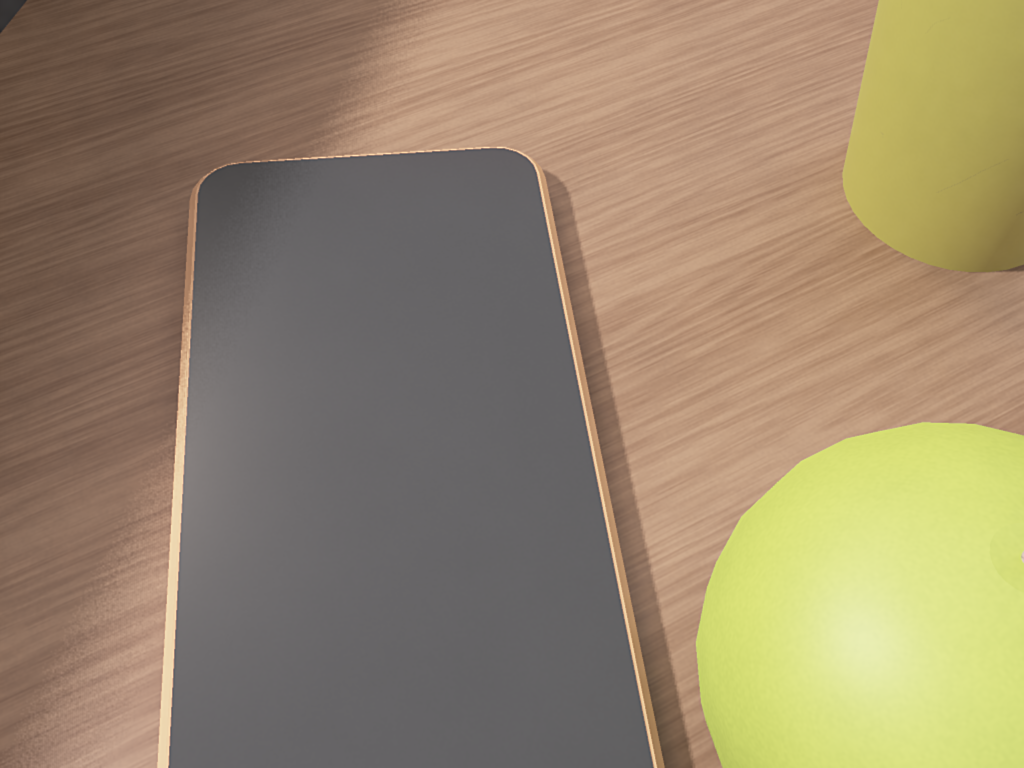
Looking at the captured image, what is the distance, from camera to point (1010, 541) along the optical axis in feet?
0.462

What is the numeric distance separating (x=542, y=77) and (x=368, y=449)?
122mm

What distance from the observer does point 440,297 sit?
0.770 ft

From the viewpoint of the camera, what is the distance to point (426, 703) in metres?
0.184

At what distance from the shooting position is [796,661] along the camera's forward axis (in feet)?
0.471

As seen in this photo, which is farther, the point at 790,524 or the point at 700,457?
the point at 700,457

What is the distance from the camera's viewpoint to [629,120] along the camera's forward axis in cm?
28.1

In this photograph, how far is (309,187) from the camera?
0.828ft

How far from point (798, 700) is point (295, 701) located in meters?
0.081

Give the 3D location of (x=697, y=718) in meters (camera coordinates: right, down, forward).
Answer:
(0.031, 0.056, 0.193)

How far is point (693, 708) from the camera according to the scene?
19.4cm

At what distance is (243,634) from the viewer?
19.0 centimetres

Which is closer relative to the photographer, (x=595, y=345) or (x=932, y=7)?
(x=932, y=7)

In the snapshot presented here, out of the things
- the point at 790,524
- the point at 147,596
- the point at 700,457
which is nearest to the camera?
the point at 790,524

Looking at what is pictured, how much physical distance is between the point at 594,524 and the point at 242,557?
0.061 meters

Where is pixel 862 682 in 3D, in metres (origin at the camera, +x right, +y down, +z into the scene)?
(0.042, 0.035, 0.138)

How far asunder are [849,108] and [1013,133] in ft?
0.234

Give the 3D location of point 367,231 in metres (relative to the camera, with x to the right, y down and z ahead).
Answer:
(-0.031, -0.032, 0.245)

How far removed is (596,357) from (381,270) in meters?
0.048

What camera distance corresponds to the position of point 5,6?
0.293m

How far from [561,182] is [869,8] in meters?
0.109

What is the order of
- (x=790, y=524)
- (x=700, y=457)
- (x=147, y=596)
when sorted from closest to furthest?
(x=790, y=524)
(x=147, y=596)
(x=700, y=457)

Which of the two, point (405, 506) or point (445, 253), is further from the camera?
point (445, 253)
